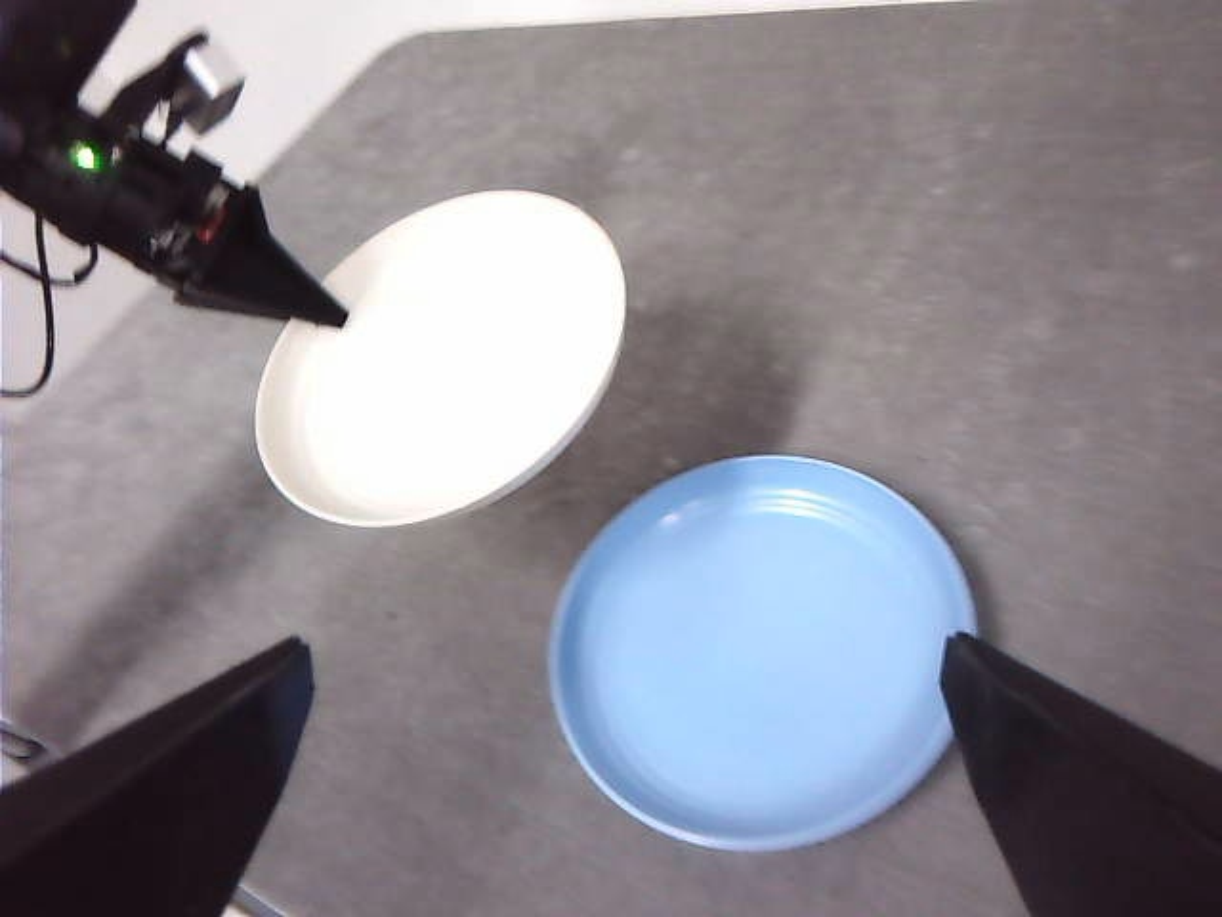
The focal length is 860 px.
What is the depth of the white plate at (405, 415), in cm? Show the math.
True span ≈ 19.3 cm
Edge pixels: (302, 505), (588, 219)
Span in the image = √((588 - 302)² + (505 - 219)²) = 404 px
Depth = focal length × true span / span in the image = 860 × 19.3 / 404 = 41.1 cm
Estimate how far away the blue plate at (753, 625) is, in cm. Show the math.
True span ≈ 19.5 cm
Edge pixels: (715, 847), (800, 459)
Span in the image = √((800 - 715)² + (847 - 459)²) = 397 px
Depth = focal length × true span / span in the image = 860 × 19.5 / 397 = 42.2 cm
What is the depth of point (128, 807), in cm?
8.5
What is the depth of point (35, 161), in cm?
36.6
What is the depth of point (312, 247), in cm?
77.5
